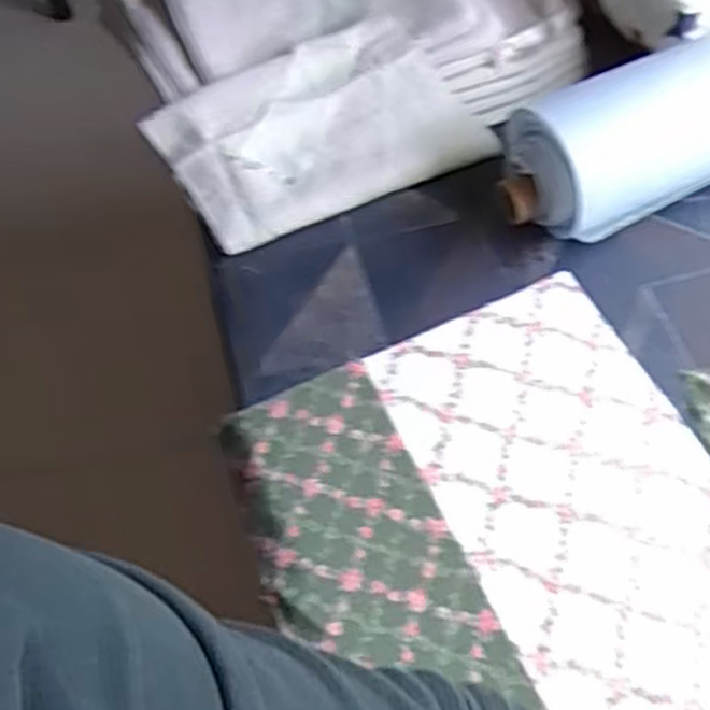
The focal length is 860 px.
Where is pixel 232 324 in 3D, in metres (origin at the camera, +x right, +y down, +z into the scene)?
(-0.107, -0.029, 0.774)

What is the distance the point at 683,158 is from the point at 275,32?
455mm

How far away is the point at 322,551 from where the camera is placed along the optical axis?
2.185 ft

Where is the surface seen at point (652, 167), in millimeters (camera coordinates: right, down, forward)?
(291, -183, 804)

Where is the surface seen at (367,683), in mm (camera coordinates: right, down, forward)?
(5, 112, 310)

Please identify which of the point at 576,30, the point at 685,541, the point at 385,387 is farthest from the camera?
the point at 576,30

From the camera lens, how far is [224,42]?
91.2 centimetres

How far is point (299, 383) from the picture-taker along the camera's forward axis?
0.745 metres

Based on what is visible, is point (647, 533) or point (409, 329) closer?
point (647, 533)

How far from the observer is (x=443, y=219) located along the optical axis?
0.832 metres

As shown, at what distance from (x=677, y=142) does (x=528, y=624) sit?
484mm

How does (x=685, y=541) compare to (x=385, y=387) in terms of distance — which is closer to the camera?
(x=685, y=541)

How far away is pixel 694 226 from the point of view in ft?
2.626

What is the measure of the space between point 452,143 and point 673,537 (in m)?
0.440

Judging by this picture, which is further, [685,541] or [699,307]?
[699,307]

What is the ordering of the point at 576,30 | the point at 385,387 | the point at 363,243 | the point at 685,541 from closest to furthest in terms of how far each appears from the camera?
the point at 685,541, the point at 385,387, the point at 363,243, the point at 576,30

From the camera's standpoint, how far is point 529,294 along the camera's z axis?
778mm

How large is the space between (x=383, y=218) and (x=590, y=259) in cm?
20.5

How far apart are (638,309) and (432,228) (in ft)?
0.691

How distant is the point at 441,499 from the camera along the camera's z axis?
2.231ft

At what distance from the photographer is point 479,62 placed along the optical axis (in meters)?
0.900

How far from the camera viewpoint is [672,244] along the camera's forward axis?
0.790 meters

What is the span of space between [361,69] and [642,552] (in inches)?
21.80
